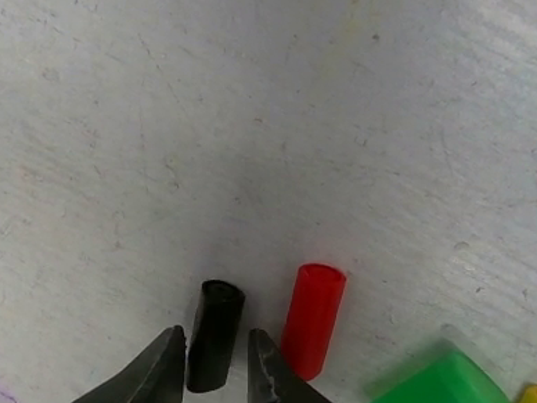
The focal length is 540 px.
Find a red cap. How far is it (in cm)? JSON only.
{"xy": [317, 291], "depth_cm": 13.5}
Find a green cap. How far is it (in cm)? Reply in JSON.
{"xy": [450, 398], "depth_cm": 13.4}
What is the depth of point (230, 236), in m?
0.142
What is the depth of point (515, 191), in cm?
12.0
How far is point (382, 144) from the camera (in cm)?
12.2
